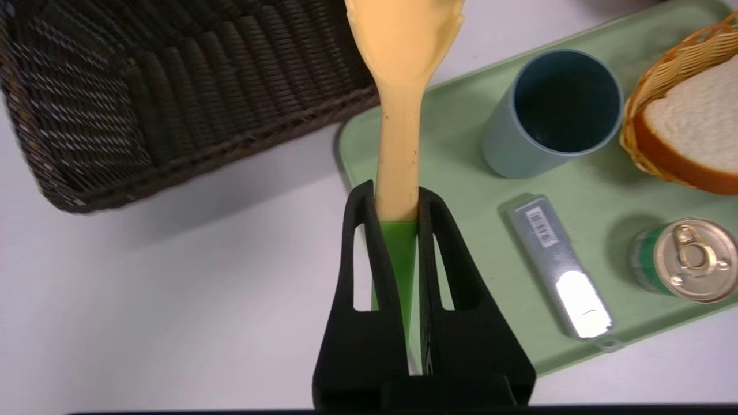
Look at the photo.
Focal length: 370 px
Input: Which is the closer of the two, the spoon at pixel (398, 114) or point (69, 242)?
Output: spoon at pixel (398, 114)
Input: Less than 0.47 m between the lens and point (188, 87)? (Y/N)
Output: Y
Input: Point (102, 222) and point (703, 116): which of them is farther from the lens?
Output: point (102, 222)
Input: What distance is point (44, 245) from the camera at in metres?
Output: 0.359
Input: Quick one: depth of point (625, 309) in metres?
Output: 0.316
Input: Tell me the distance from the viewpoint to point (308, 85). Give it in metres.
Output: 0.352
